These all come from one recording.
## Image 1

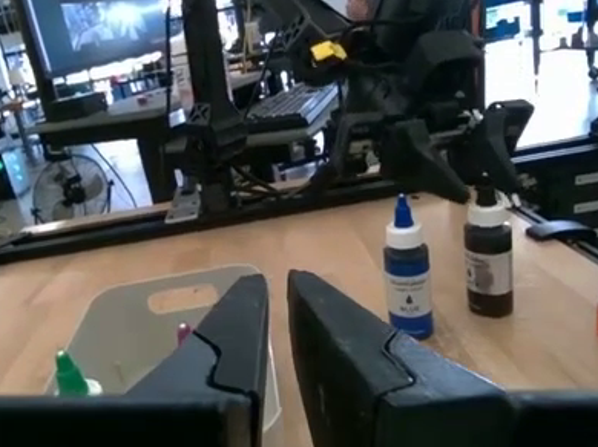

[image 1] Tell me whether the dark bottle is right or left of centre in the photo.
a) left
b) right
b
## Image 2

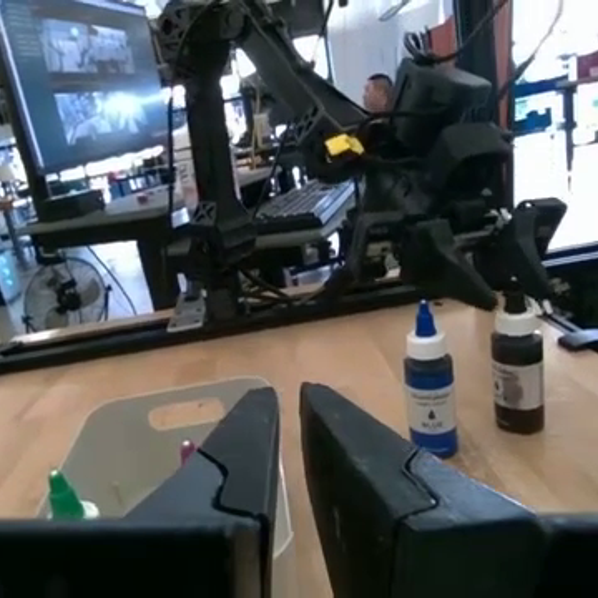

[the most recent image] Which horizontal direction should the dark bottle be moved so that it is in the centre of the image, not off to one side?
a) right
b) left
b
